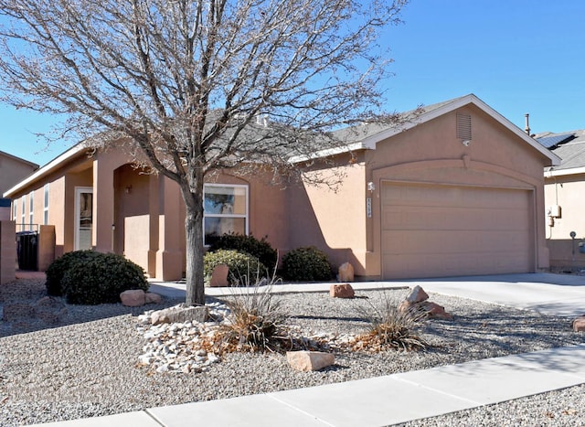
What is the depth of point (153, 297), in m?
10.336
